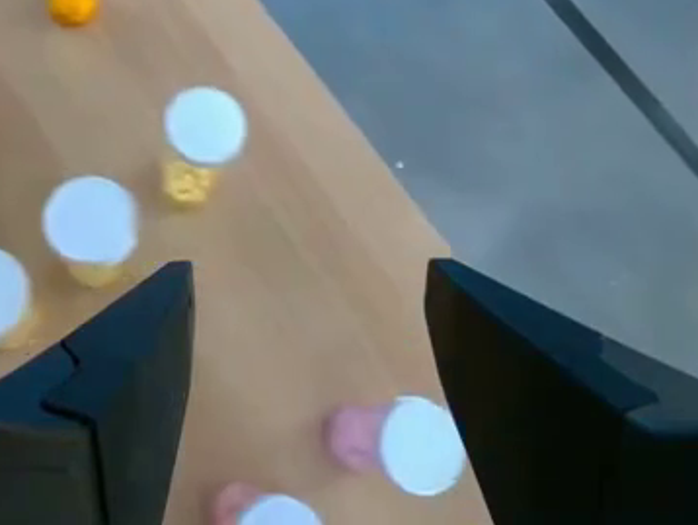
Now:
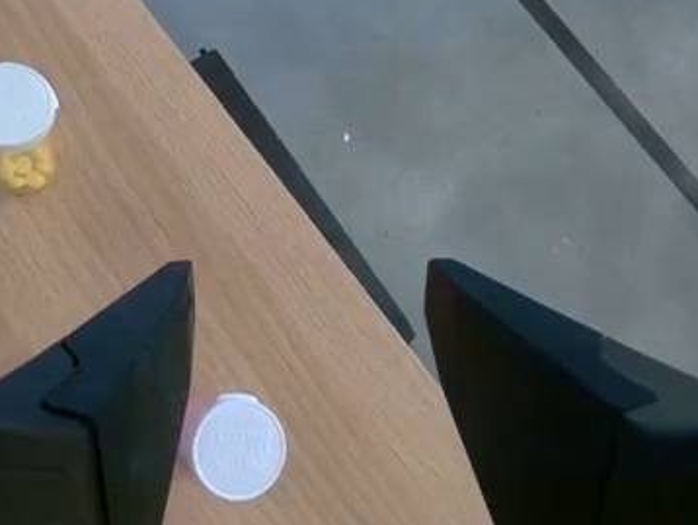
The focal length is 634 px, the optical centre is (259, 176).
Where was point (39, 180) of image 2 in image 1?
[200, 196]
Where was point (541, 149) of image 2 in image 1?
[596, 180]
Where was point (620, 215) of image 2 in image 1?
[679, 250]
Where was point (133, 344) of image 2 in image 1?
on the gripper
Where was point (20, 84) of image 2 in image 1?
[217, 108]
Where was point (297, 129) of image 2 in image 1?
hidden
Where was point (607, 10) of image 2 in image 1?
[662, 42]
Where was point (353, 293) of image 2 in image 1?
hidden
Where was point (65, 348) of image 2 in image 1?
on the gripper
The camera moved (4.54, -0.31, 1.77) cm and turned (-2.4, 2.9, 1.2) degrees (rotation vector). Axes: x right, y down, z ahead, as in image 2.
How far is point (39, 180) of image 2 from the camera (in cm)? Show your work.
Match in image 1: (200, 196)
Lens distortion: small
With the camera's turn undone = (200, 196) rotated by (2.4, -2.9, -1.2) degrees = (168, 171)
Shift in x = 168 - 39 = 129 px
Pixels from centre = 168 - 259 = -91 px
Depth = (focal length × move right - pixels from centre × move ahead) / shift = (634 × 4.54 - (-91) × 1.77) / 129 = (2878.36 - (-161.07)) / 129 = 3039.43 / 129 = 23.6 cm
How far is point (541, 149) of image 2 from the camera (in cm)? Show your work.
Match in image 1: (596, 180)
Lens distortion: small
With the camera's turn undone = (596, 180) rotated by (2.4, -2.9, -1.2) degrees = (556, 147)
Shift in x = 556 - 541 = 15 px
Pixels from centre = 556 - 259 = 297 px
Depth = (focal length × move right - pixels from centre × move ahead) / shift = (634 × 4.54 - 297 × 1.77) / 15 = (2878.36 - 525.69) / 15 = 2352.67 / 15 = 156.8 cm
